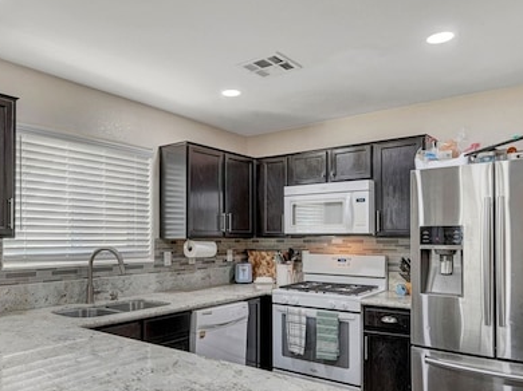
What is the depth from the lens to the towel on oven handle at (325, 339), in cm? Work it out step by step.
Edge pixels: (327, 311), (327, 361)
True size parallel to the image plane ≈ 38.5 cm
Size in the image = 361 - 311 = 50 px
Focal length ≈ 430 px
Depth = focal length · true size / size in the image = 430 · 38.5 / 50 = 331.1 cm
